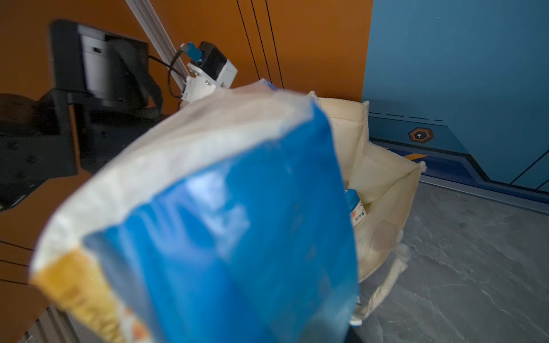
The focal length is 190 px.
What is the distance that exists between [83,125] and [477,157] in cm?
67.2

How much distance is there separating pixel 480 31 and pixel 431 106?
0.129 m

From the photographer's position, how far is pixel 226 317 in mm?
65

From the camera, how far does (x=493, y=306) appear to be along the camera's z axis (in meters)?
0.334

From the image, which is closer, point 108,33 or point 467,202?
point 108,33

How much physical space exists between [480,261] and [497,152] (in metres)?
0.207

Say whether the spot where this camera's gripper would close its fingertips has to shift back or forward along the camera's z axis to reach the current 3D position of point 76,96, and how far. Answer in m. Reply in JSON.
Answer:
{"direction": "forward", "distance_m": 0.069}

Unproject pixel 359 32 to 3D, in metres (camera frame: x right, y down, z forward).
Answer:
(0.171, -0.239, 0.362)

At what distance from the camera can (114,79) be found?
0.177m

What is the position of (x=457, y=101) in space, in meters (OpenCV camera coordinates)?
(0.355, -0.118, 0.362)

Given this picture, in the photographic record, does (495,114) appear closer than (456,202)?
Yes

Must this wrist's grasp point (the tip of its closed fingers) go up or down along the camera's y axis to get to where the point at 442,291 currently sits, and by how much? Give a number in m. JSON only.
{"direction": "down", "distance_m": 0.166}

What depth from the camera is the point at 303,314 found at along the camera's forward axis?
0.244 feet

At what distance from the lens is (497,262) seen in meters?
0.365

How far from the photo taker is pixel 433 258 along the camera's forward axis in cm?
39.4

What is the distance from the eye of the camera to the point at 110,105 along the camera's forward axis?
180 mm

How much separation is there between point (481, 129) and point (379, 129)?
0.177 meters

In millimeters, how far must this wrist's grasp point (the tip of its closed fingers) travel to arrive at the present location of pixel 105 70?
212

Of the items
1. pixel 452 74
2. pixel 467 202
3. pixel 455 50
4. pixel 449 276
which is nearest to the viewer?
pixel 455 50

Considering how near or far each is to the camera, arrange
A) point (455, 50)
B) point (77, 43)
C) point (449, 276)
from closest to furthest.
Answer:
point (77, 43) → point (455, 50) → point (449, 276)

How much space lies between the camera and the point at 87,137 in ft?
0.608

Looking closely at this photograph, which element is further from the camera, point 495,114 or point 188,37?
point 188,37

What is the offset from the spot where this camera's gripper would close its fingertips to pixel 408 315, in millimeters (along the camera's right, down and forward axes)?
(256, 203, 258)

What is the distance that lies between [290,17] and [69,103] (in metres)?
0.405

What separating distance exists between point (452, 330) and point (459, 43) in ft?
1.464

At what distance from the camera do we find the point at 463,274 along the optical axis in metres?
0.368

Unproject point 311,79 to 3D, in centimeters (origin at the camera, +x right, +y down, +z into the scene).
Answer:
(10.7, -21.2, 48.9)
